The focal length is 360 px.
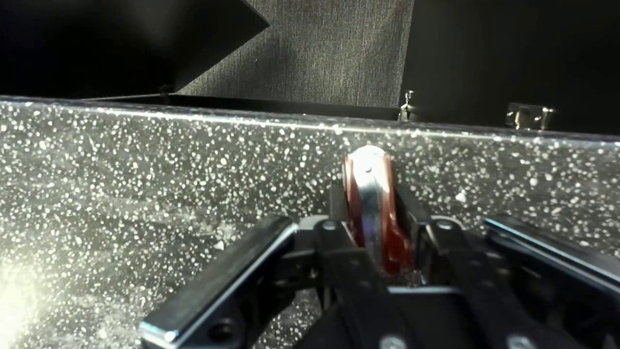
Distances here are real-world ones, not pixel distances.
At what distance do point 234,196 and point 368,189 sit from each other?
6.7cm

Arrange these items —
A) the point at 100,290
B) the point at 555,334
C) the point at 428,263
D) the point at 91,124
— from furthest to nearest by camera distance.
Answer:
the point at 100,290 > the point at 91,124 > the point at 428,263 > the point at 555,334

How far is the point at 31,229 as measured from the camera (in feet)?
0.643

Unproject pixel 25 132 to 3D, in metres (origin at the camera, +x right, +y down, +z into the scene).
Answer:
(-0.146, -0.022, 0.182)

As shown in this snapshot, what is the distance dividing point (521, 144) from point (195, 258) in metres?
0.169

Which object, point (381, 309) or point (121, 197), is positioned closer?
point (381, 309)

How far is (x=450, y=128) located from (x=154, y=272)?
170 mm

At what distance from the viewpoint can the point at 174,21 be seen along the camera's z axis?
1.919ft

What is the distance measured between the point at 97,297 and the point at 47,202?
0.195 feet

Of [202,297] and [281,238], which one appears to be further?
[281,238]

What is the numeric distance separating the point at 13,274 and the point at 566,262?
26.8cm

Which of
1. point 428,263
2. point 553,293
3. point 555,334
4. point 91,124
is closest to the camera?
point 555,334

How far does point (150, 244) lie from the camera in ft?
0.623

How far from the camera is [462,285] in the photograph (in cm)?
9.5

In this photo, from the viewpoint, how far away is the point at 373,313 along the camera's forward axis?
0.082m

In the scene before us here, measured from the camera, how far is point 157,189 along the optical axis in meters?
0.182

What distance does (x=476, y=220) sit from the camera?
171mm

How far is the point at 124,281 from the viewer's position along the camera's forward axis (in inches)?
7.76

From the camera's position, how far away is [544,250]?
112mm

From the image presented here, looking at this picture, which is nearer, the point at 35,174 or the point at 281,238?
the point at 281,238

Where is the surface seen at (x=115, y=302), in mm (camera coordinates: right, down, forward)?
(-110, 72, 201)

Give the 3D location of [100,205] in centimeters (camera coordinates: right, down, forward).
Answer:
(-11.1, 1.6, 18.7)

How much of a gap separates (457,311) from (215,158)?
127mm
